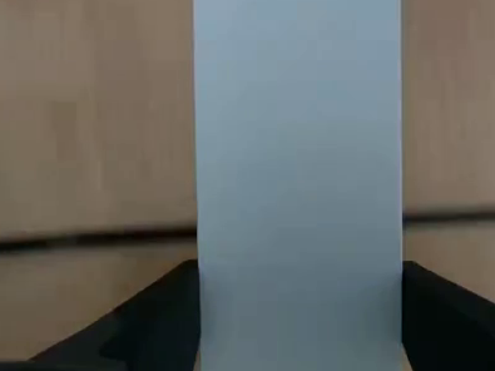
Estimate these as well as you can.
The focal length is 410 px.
Are my fingertips within 37 millimeters of the white cover strip at (x=300, y=80)?
no
